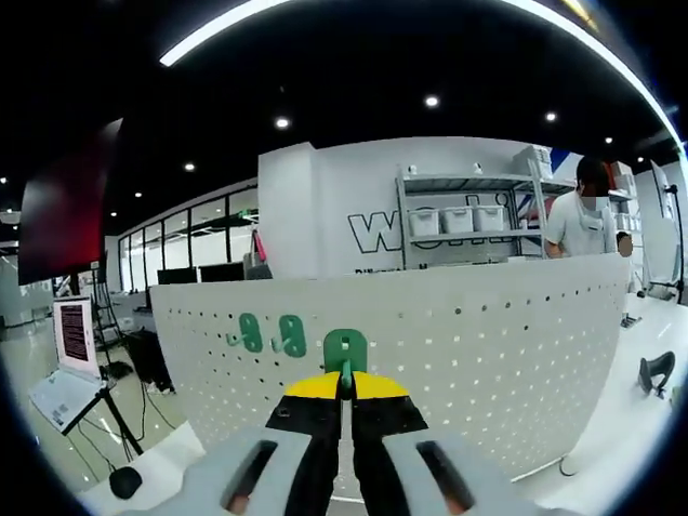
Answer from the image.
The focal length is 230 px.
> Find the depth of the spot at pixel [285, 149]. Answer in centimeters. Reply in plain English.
It's 256.5 centimetres away.
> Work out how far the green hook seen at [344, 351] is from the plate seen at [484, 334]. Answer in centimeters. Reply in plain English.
I'd say 13.9 centimetres.
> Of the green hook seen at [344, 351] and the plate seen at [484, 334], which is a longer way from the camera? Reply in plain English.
That's the plate.
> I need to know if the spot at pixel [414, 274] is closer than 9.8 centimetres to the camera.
No
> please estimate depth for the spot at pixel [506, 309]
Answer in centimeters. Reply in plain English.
16.6 centimetres, roughly.
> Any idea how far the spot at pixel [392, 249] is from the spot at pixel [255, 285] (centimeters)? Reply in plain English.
242.1 centimetres
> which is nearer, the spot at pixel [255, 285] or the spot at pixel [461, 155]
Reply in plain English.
Pretty sure it's the spot at pixel [255, 285].
